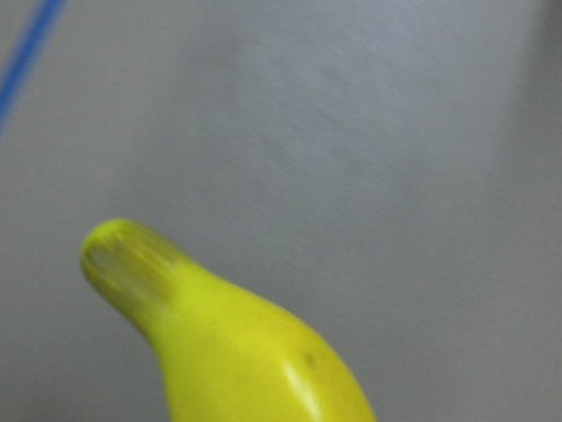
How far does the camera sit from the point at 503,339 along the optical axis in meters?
0.315

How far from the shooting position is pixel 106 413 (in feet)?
0.926

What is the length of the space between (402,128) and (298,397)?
0.213 metres

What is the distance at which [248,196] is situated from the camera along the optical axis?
0.309 meters

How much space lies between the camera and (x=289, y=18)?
32.9cm

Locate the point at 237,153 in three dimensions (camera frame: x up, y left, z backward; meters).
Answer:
(0.028, 0.021, -0.312)

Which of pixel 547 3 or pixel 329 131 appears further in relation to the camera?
pixel 547 3

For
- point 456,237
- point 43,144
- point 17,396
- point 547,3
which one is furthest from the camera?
point 547,3

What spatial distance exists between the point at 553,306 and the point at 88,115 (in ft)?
0.807

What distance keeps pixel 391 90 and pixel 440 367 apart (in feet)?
0.455

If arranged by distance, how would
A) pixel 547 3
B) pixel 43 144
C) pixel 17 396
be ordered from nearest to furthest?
pixel 17 396 < pixel 43 144 < pixel 547 3

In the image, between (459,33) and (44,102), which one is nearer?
(44,102)

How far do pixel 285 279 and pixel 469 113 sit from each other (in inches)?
5.09

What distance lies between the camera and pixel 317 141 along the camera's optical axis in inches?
12.57

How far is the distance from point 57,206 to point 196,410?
0.178 meters

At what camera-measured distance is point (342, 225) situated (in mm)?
313

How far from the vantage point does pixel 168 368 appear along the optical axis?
0.158 meters

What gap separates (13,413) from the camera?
276 millimetres

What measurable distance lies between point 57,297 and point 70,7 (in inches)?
5.69

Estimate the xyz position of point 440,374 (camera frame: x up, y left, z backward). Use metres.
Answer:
(-0.077, -0.075, -0.308)

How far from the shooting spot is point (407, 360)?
0.306 metres

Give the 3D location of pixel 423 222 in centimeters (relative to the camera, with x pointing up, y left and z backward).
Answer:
(-0.6, -7.0, -32.0)
